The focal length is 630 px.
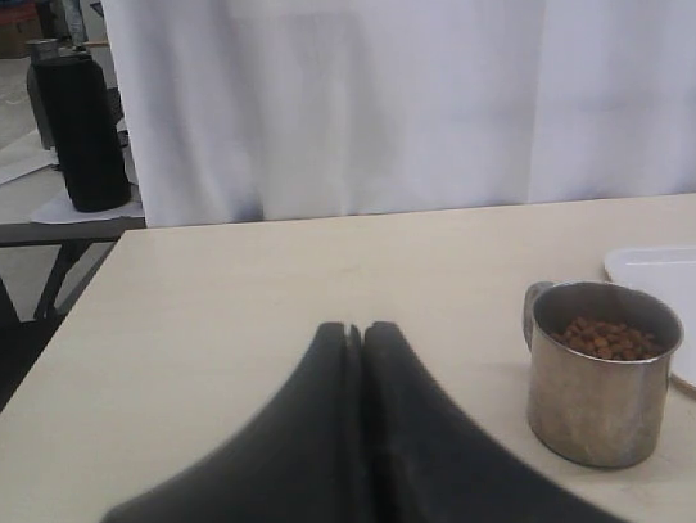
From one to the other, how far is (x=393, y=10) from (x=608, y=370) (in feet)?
1.318

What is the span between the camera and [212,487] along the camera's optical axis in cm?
6.3

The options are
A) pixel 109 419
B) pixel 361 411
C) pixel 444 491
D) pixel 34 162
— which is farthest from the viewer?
pixel 34 162

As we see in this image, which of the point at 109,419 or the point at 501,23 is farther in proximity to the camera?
the point at 501,23

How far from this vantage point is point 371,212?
70.1 cm

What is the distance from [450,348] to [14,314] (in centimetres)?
81.5

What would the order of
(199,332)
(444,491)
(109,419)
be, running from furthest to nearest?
(199,332)
(109,419)
(444,491)

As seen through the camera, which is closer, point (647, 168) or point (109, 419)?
point (109, 419)

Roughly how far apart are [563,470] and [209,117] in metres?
0.464

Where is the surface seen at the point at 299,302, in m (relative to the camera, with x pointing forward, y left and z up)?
(0.553, 0.042, -0.036)

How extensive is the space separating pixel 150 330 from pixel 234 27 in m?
0.291

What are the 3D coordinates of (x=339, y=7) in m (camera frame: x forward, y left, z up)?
(0.586, 0.008, 0.240)

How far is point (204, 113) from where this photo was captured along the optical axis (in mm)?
641

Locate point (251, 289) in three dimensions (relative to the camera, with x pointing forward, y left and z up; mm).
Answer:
(580, 88, -25)

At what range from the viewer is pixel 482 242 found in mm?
626

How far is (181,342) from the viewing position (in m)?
0.515

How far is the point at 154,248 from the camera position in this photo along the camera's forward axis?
671 mm

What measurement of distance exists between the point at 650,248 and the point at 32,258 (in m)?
1.014

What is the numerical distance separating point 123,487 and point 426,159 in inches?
16.88

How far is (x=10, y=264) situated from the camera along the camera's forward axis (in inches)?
44.03

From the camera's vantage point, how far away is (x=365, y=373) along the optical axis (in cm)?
10.1

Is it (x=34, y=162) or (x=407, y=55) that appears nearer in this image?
(x=407, y=55)

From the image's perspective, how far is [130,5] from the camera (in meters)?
0.585
